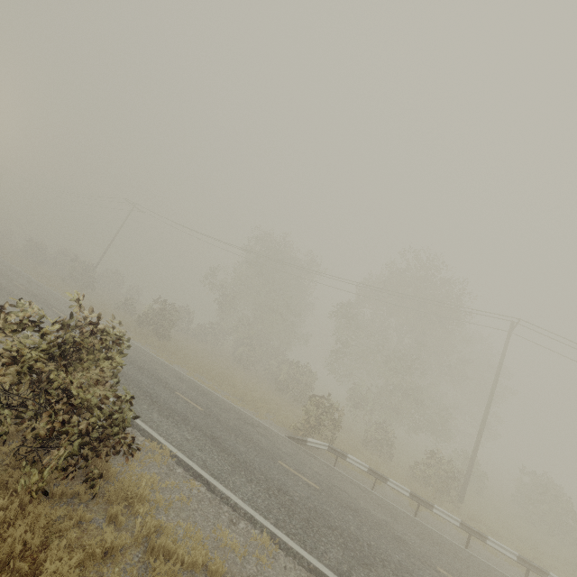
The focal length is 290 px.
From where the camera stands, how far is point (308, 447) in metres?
15.5

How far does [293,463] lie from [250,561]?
5641 mm

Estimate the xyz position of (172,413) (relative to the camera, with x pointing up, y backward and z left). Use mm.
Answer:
(-4927, -11383, 4571)

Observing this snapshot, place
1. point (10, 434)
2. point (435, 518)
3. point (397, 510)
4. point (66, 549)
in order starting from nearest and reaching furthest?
1. point (66, 549)
2. point (10, 434)
3. point (397, 510)
4. point (435, 518)

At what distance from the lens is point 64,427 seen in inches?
204

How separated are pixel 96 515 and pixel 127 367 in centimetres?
937

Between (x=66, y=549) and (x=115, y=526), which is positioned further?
(x=115, y=526)

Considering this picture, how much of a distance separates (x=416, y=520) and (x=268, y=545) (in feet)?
27.7

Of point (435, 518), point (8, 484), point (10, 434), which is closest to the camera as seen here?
point (8, 484)

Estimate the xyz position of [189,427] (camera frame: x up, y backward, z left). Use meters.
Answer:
(-5.23, -10.83, 3.71)

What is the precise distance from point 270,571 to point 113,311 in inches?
1022

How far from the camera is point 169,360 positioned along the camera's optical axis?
20250 millimetres

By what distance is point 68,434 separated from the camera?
208 inches

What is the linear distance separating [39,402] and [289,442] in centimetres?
1155

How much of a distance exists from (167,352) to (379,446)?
657 inches

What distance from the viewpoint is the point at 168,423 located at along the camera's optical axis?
10461 mm

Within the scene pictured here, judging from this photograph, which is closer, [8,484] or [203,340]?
[8,484]

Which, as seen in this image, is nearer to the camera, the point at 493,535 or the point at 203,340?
the point at 493,535

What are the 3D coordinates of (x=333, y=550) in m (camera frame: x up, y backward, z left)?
(-6.91, -7.61, -1.18)

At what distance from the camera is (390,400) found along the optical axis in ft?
76.1

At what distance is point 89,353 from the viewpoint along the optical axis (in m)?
6.05
